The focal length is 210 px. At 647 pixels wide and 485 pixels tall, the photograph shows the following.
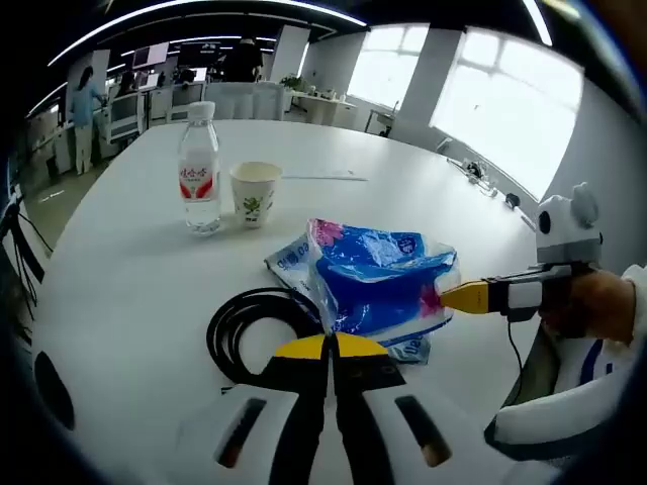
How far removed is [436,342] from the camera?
0.755 ft

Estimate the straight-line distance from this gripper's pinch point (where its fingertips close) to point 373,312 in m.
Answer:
0.035

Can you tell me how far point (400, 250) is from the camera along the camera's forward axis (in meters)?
0.174

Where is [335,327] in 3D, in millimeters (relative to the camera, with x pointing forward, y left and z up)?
(123, -3, -53)

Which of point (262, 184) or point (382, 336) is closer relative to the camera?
point (382, 336)

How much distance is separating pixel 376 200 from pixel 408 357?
35.2 centimetres

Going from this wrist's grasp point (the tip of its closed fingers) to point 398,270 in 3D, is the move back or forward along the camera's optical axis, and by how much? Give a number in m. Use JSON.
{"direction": "forward", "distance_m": 0.025}

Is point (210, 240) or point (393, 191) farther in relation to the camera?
point (393, 191)

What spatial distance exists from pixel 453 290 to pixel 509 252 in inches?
22.97

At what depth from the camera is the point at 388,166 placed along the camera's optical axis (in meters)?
0.707

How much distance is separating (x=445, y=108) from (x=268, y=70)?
4532 mm

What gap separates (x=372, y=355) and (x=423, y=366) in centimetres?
17.3

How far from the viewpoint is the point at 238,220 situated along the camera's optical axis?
301 mm

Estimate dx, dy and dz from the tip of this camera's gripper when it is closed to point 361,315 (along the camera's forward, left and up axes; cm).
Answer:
(0.9, -2.3, 0.1)

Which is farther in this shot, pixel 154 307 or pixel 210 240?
pixel 210 240

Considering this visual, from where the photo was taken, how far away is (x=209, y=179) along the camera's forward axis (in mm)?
214

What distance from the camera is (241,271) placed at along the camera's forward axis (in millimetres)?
242

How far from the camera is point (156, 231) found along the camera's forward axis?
0.240 meters

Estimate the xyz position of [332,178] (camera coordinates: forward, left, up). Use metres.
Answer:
(0.496, -0.003, 0.149)

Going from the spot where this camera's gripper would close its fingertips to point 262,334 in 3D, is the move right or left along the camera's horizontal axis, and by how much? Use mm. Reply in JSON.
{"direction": "left", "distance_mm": 66}

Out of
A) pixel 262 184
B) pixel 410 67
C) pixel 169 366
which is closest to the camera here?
pixel 169 366

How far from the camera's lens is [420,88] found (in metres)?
2.232

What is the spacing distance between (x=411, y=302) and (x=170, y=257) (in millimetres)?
282

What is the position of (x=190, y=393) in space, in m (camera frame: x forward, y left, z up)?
(0.122, 0.126, -0.137)

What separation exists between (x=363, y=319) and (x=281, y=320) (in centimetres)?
11.0

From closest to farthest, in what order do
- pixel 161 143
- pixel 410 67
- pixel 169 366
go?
pixel 169 366
pixel 161 143
pixel 410 67

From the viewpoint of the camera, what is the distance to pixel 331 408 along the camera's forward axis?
0.496ft
